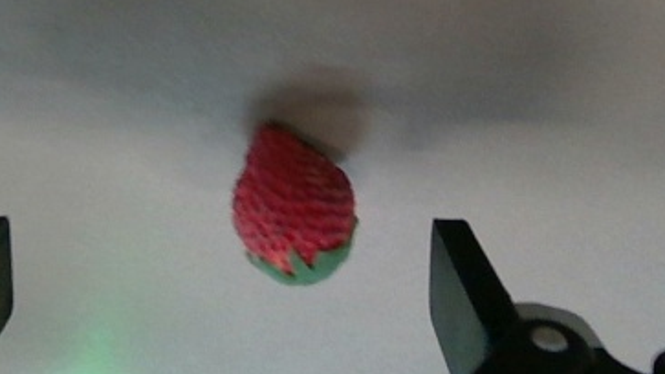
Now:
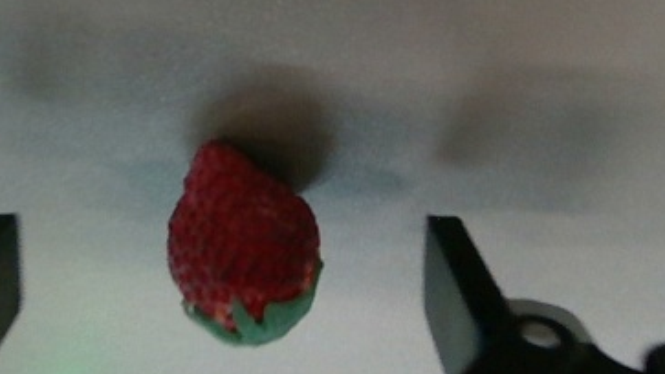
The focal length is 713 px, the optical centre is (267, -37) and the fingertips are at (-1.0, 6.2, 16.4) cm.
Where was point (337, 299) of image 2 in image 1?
[370, 246]
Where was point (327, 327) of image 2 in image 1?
[361, 268]
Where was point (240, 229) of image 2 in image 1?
[293, 195]
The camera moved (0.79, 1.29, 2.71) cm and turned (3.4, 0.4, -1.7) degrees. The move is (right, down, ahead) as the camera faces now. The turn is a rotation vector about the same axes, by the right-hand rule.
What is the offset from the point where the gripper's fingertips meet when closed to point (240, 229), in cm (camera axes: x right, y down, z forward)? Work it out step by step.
Same point in image 1: (293, 195)
Lens distortion: small
Corrected for the turn = (293, 195) rotated by (-3.4, -0.4, 1.7) degrees = (281, 243)
Disparity in x = 281 - 240 = 41 px
Pixels from centre = 281 - 267 = 14 px
Depth = (focal length * move right - pixels from centre * move ahead) / disparity = (713 * 0.79 - 14 * 2.71) / 41 = (563.27 - 37.94) / 41 = 525.33 / 41 = 12.8 cm
Right of the camera = (x - centre x) * depth / focal length = (240 - 267) * 12.8 / 713 = -0.5 cm
Down from the camera = (y - centre y) * depth / focal length = (229 - (-37)) * 12.8 / 713 = 4.8 cm
Offset = (right, down, depth) - fingertips = (-0.5, 4.8, 12.8) - (-1.0, 6.2, 16.4) = (0.5, -1.4, -3.6) cm
Between the fingers? maybe
